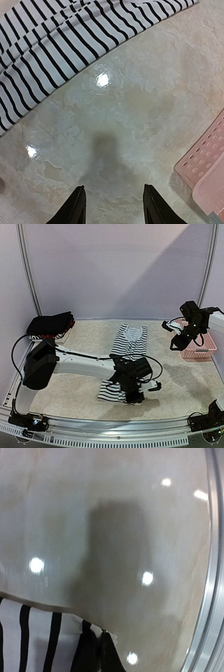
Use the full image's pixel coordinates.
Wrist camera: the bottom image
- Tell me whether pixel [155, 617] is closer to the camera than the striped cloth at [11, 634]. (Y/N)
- N
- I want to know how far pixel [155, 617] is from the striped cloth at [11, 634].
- 101 mm
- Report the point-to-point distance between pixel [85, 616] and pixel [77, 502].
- 71 mm
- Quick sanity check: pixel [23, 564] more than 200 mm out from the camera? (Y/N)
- N
